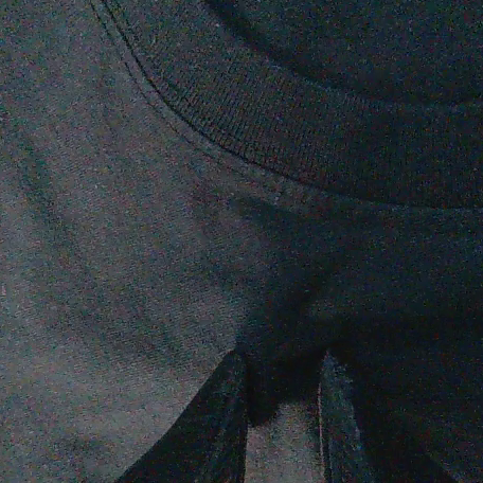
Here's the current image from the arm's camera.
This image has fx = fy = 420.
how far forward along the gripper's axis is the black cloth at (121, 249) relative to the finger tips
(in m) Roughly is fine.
Close to 0.02 m.
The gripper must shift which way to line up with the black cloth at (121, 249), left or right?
From what I can see, left.
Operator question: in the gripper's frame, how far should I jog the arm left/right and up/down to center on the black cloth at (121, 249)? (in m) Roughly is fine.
Move 0.04 m left and 0.02 m up.
